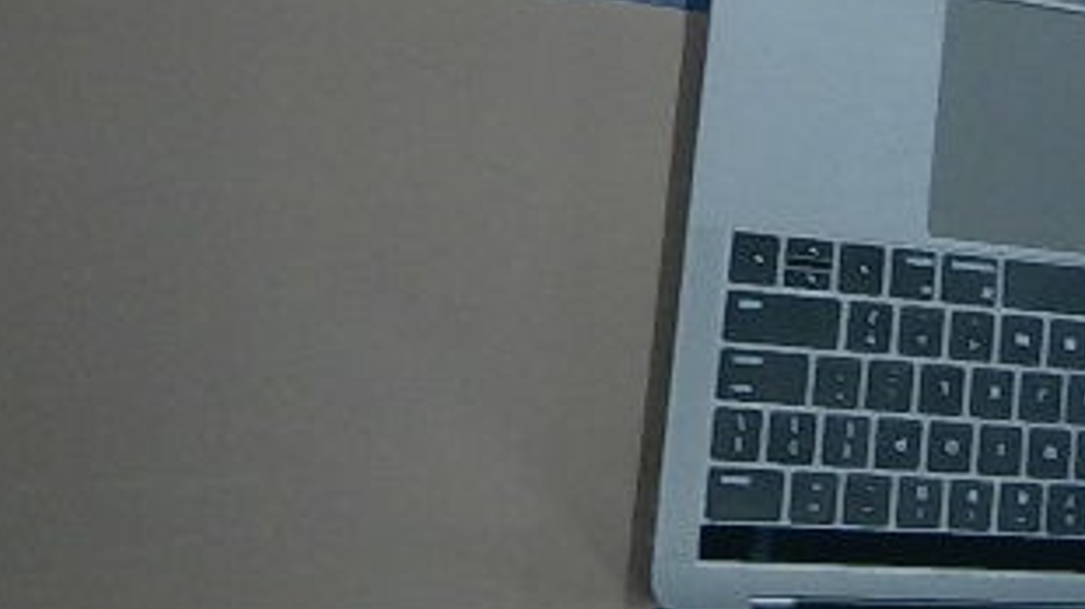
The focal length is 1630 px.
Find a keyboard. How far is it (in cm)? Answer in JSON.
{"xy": [922, 404], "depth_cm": 53.7}
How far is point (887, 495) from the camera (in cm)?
53.0
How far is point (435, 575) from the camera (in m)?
0.486
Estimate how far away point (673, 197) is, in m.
0.521
